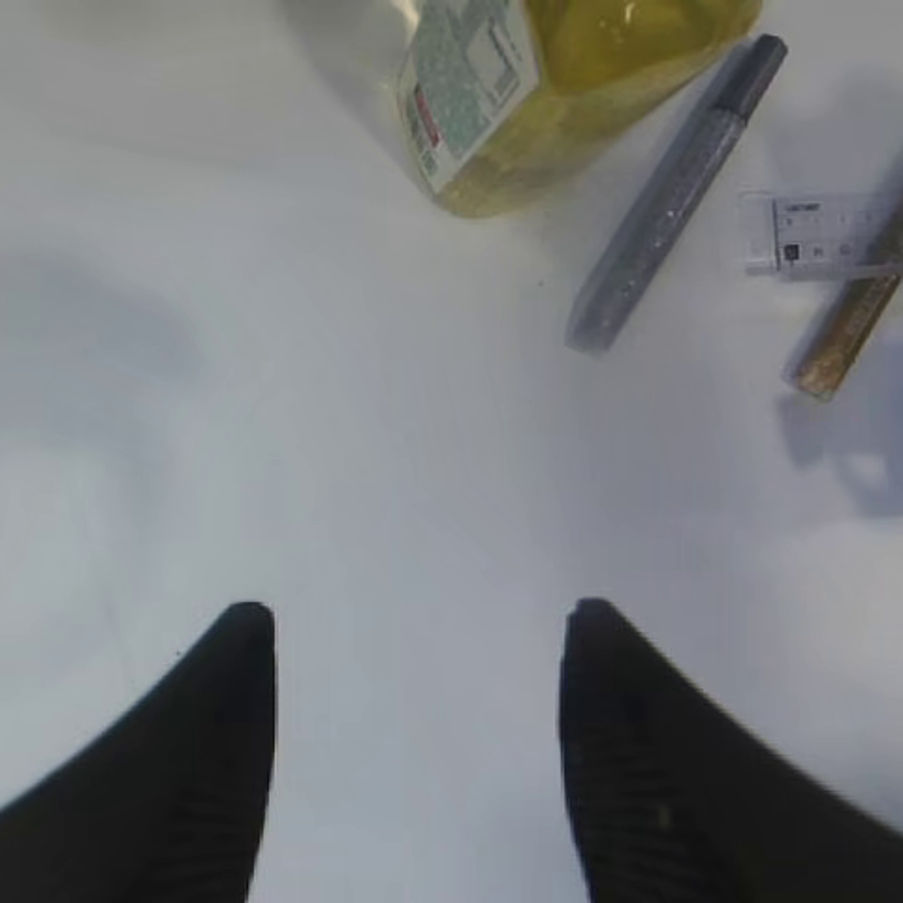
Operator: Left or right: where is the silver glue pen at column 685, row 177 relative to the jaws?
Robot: right
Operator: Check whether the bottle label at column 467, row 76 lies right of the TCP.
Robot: yes
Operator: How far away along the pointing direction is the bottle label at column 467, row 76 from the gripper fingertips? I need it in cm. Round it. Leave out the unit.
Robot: 15
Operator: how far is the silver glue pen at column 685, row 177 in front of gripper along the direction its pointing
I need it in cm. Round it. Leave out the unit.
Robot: 24
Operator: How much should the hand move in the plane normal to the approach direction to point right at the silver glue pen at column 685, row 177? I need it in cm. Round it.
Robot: right by 10, up by 4
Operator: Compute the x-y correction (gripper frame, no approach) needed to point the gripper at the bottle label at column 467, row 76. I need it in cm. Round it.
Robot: right by 1, up by 7
